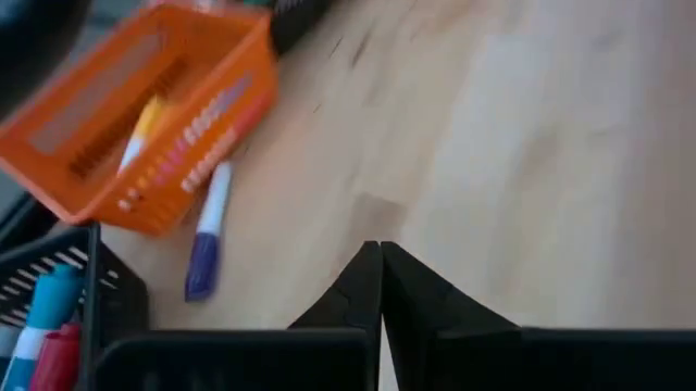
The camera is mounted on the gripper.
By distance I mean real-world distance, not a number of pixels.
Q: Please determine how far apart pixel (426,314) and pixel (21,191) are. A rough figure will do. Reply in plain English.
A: Somewhere around 30 cm.
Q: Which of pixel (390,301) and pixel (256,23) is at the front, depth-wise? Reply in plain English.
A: Pixel (390,301) sits closer.
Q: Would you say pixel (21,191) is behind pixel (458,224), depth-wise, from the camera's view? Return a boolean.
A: True
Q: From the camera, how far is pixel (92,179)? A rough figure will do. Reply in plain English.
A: 25 cm.
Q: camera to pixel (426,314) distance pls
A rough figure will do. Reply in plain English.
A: Close to 6 cm.
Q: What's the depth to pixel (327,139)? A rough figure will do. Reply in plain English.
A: That's 23 cm.
